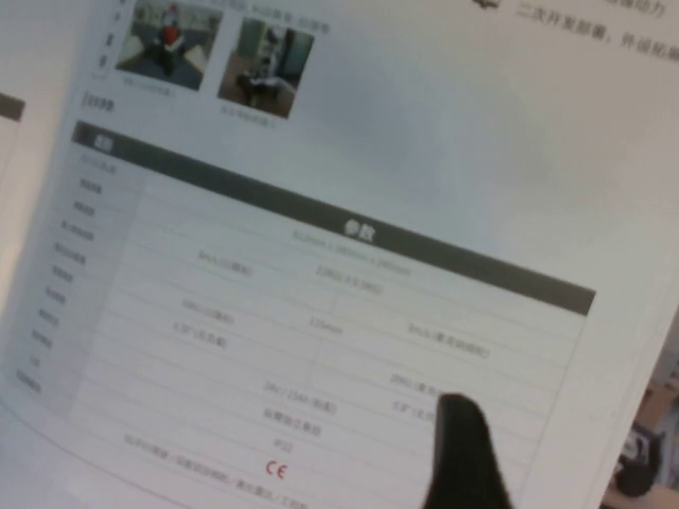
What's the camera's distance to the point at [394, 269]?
roughly 189 millimeters
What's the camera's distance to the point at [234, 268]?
roughly 200 millimeters
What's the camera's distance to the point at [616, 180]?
roughly 175 millimeters
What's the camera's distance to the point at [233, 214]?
roughly 200 millimeters
